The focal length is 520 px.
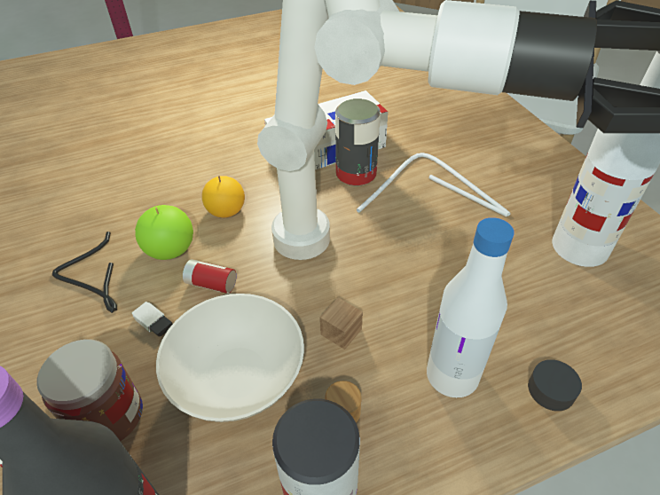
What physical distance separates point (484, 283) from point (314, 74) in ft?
0.891

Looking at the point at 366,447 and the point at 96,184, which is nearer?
the point at 366,447

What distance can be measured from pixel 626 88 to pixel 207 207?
1.784ft

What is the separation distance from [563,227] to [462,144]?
269 mm

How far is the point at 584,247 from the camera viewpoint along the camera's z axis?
2.258 ft

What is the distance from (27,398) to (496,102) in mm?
931

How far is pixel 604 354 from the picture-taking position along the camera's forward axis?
24.23 inches

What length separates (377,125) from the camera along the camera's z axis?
0.767m

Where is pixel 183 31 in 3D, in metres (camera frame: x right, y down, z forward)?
(-0.346, -0.510, 1.235)

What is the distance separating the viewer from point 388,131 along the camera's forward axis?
93.6 cm

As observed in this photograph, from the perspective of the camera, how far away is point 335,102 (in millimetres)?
873

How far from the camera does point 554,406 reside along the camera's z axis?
1.844 ft

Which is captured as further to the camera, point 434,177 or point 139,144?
point 139,144

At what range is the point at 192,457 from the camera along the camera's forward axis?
1.772 feet

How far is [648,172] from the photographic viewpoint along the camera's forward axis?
59.5 cm

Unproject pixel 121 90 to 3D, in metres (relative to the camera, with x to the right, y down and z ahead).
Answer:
(-0.421, -0.317, 1.053)
